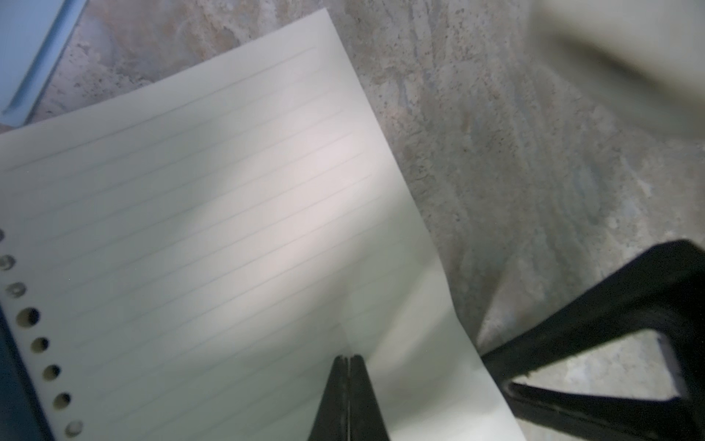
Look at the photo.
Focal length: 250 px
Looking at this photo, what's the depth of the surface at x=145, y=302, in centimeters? That's 8.5 cm.
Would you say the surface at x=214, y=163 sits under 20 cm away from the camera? Yes.
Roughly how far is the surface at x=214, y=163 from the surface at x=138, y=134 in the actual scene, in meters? About 0.028 m, straight-line.
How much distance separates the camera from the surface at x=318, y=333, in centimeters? It's roughly 9.1 cm from the lens.
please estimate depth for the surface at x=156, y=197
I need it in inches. Close to 3.5 in.
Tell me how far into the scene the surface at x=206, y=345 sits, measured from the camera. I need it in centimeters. Somewhere near 8.7 cm.
